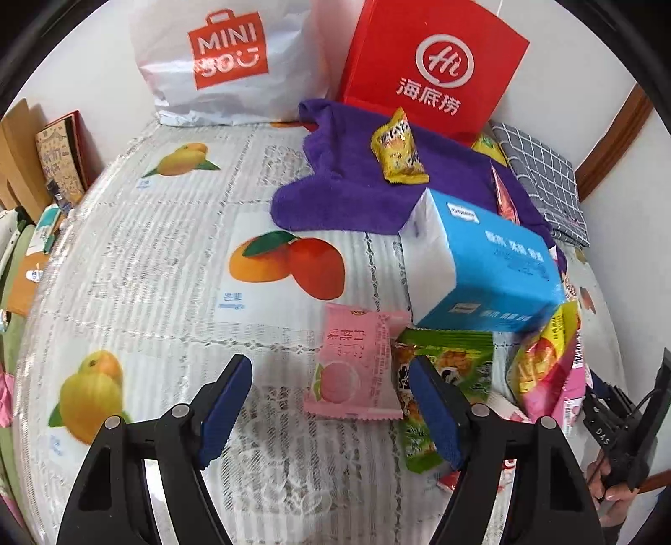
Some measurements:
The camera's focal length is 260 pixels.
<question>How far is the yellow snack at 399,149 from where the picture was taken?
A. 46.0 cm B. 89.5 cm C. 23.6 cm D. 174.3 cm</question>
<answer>C.</answer>
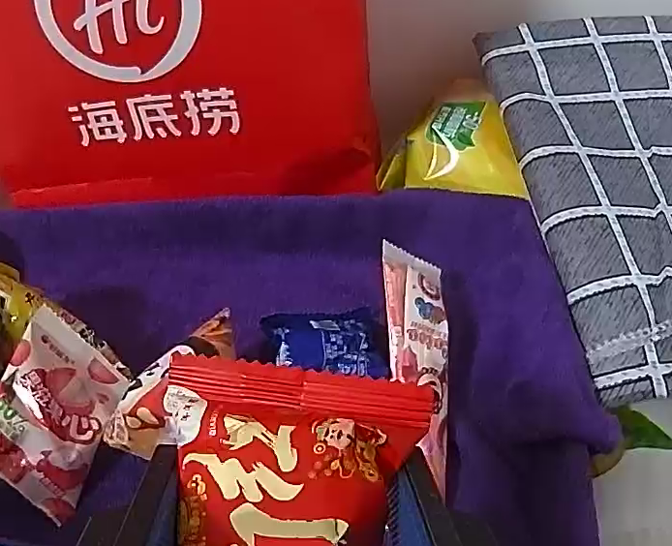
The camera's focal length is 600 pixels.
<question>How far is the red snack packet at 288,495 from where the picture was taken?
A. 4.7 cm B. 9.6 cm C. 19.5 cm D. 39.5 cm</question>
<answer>B.</answer>
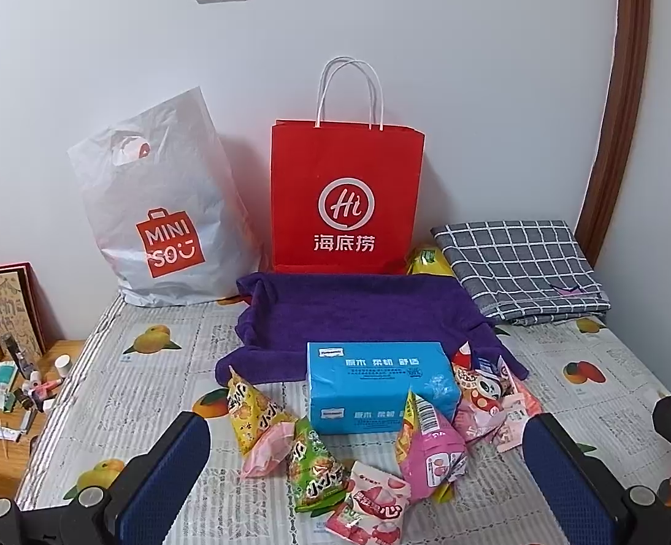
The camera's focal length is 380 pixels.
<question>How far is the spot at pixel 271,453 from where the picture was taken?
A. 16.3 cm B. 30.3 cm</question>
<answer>B.</answer>
